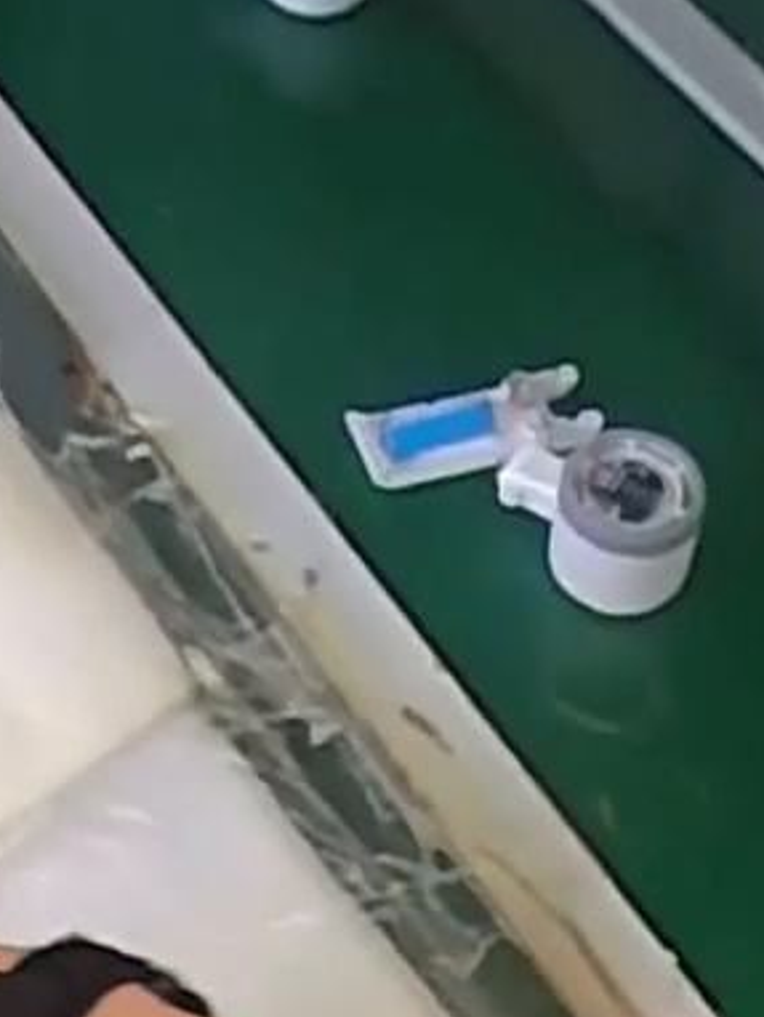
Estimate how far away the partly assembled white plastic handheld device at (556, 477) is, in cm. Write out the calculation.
Endpoints: (350, 411), (674, 599)
Actual span ≈ 15.4 cm
Apparent span = √((674 − 350)² + (599 − 411)²) = 375 px
Focal length ≈ 1790 px
Distance from the camera = focal length × actual span / apparent span = 1790 × 15.4 / 375 = 73.5 cm
